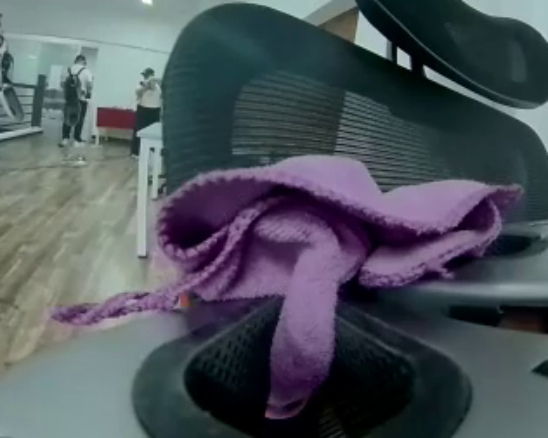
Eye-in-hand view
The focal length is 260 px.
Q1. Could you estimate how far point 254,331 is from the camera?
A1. 3 inches

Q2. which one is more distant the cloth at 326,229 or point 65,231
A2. Point 65,231

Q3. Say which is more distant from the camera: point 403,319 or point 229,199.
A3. Point 229,199

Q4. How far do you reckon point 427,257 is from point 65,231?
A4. 86 inches

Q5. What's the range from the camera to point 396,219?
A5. 4 inches

